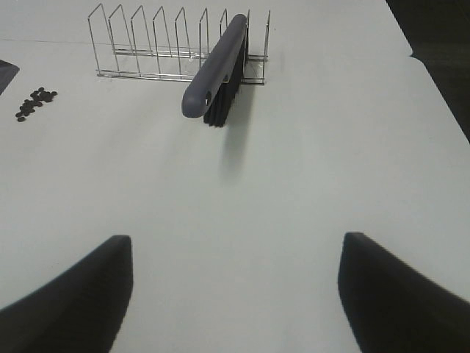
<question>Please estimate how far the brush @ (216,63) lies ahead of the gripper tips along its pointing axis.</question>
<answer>35.7 centimeters</answer>
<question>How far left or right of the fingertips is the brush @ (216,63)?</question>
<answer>1.5 centimeters left</answer>
